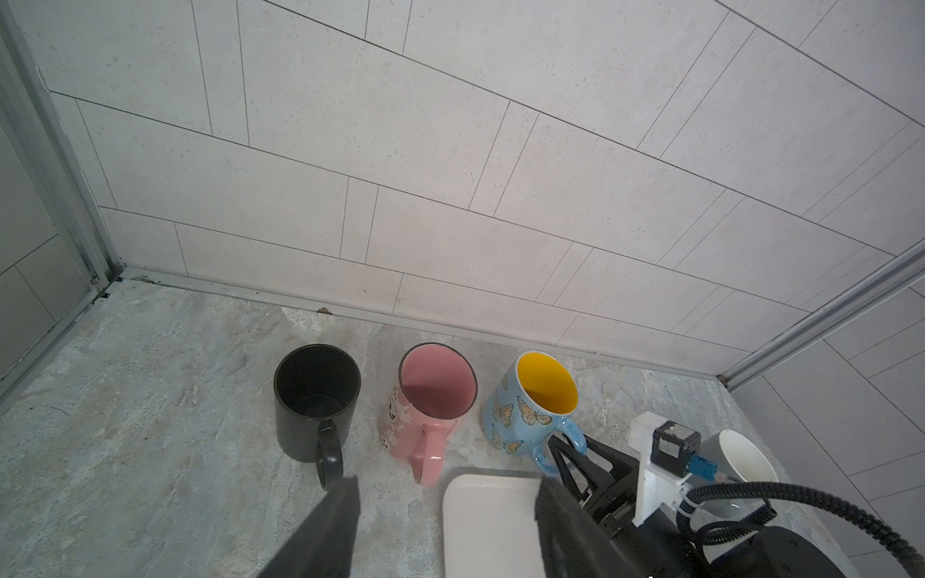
### Measured from the gripper's fingertips, which is closer: the handle at (425, 458) or the black mug at (316, 380)?
handle

### Is the direct distance between the pink mug at (435, 390) and the gripper's fingertips over 600 mm? Write 1 for yes and 0 for no.
0

